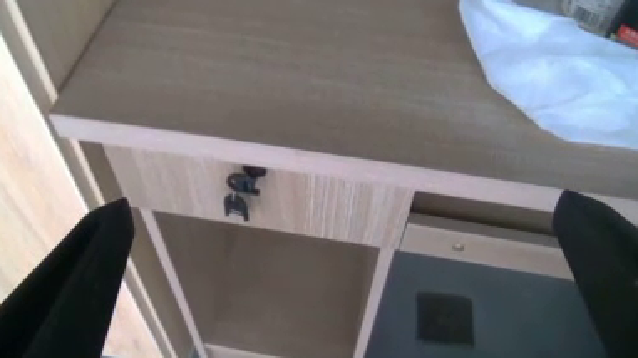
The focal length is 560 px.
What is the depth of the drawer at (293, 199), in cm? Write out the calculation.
Physical span ≈ 28.8 cm
Endpoints: (114, 171), (405, 218)
Span in pixels = √((405 - 114)² + (218 - 171)²) = 295 px
Depth = focal length · physical span / span in pixels = 560 · 28.8 / 295 = 54.7 cm
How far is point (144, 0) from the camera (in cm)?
55.7
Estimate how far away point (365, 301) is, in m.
0.76
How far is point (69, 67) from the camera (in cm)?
49.6
